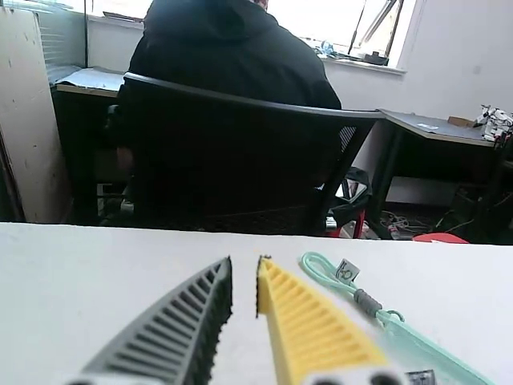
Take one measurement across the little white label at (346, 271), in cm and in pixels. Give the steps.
True size ≈ 2.6 cm
Edge pixels: (341, 280), (352, 263)
Size in pixels = √((352 − 341)² + (280 − 263)²) = 20 px
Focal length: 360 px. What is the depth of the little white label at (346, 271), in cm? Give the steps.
Distance from the camera = focal length × true size ÷ size in pixels = 360 × 2.6 ÷ 20 = 46.8 cm
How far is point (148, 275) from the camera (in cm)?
42.0
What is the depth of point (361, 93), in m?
2.46
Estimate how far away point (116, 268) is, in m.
0.42
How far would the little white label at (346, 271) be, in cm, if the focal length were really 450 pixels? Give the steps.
Distance from the camera = focal length × true size ÷ size in pixels = 450 × 2.6 ÷ 20 = 58.5 cm
